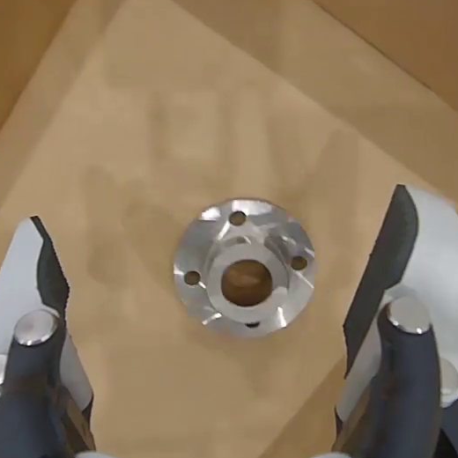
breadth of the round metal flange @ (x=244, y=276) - 5.5 centimeters
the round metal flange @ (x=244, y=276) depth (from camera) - 16.8 centimeters
